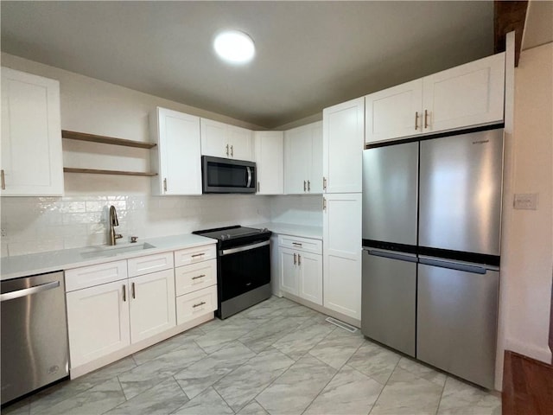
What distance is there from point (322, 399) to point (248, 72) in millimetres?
2689

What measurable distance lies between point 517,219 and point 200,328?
10.1 feet

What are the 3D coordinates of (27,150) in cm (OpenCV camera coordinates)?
(-183, -42, 173)

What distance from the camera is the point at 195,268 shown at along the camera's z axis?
2445 millimetres

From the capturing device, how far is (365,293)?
2.18 meters

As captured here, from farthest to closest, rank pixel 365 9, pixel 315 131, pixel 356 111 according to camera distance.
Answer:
pixel 315 131
pixel 356 111
pixel 365 9

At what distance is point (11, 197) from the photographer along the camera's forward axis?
1881 millimetres

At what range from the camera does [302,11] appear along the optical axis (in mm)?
1473

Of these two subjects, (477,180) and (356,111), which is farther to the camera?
(356,111)

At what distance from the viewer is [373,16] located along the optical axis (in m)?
1.52

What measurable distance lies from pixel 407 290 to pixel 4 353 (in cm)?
283

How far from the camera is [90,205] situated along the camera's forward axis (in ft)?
7.43

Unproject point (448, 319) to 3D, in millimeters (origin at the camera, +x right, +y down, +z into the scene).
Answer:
(1267, 823, 1728)

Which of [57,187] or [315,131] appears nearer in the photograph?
[57,187]

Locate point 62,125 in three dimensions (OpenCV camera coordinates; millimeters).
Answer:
(-1938, -740, 2129)

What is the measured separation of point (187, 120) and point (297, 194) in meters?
1.65

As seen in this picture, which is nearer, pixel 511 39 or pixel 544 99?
pixel 511 39

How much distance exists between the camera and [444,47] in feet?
6.09

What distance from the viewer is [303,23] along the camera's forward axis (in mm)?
1579

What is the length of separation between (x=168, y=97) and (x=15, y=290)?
222cm

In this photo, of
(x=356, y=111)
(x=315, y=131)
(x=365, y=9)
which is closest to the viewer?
(x=365, y=9)

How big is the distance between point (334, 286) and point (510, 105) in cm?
203

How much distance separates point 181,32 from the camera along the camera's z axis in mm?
1652
